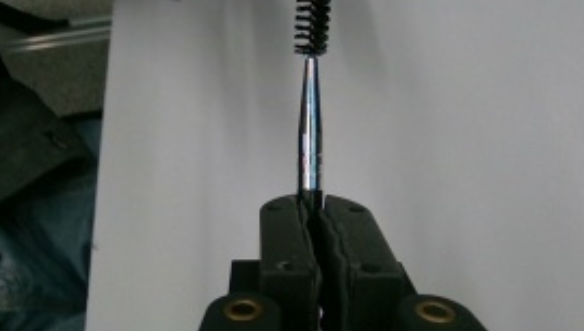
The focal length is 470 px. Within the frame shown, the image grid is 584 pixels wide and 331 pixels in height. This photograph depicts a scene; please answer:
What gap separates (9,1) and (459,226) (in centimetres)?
154.2

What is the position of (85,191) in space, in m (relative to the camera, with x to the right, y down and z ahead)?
(-0.163, 0.021, 0.362)

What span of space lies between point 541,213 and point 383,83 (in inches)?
4.17

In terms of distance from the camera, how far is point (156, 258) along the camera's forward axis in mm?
227

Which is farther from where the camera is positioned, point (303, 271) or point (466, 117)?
point (466, 117)

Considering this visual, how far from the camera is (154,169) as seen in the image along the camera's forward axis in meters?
0.26

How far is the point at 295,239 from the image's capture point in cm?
8.7

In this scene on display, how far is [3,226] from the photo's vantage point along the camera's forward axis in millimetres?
334

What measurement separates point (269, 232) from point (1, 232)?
32.2cm

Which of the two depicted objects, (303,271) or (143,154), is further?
(143,154)

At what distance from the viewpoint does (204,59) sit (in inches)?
11.58

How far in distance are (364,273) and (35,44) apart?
1.43m

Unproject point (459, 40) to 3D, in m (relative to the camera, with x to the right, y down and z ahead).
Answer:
(0.097, -0.072, 0.285)

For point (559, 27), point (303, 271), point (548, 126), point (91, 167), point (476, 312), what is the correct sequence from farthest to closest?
1. point (91, 167)
2. point (559, 27)
3. point (548, 126)
4. point (476, 312)
5. point (303, 271)

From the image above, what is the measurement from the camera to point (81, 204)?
0.36 m

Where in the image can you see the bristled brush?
(310, 70)

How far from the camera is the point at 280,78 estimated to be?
0.28 meters

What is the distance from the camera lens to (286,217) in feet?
0.31
